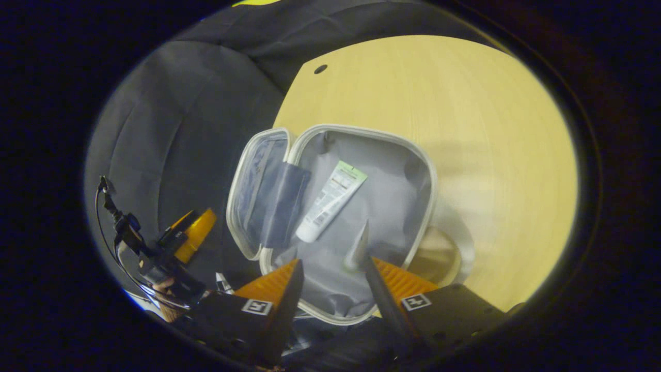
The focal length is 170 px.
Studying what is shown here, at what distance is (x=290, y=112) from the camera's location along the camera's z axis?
412mm

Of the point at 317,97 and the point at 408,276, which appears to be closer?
the point at 408,276

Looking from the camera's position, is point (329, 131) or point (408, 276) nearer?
point (408, 276)

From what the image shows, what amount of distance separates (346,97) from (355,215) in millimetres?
266

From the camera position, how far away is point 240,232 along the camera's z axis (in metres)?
0.39

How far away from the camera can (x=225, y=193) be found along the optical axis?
924 millimetres

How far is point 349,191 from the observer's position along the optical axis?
0.808ft

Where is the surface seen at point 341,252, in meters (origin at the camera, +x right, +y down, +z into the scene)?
(0.025, 0.087, 0.252)

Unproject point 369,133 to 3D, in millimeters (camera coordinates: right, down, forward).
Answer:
(56, -97, 192)

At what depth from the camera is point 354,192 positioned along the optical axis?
0.807 ft

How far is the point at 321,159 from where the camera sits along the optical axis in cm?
28.2

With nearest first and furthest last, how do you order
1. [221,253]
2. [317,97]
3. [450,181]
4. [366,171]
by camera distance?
[450,181]
[366,171]
[317,97]
[221,253]

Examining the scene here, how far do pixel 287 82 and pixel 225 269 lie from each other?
1.51m

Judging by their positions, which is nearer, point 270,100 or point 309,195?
point 309,195

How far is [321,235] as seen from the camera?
0.906 feet

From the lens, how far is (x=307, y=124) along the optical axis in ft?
1.17

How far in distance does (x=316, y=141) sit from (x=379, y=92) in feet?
0.53

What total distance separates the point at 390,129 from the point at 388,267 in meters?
0.21

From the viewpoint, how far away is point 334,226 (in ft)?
0.87

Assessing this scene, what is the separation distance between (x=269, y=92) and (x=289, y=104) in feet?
2.00

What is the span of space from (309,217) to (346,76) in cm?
37.0

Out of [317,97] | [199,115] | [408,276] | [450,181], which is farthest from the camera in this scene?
[199,115]

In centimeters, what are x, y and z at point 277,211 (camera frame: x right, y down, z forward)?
(-7.8, 1.7, 27.0)
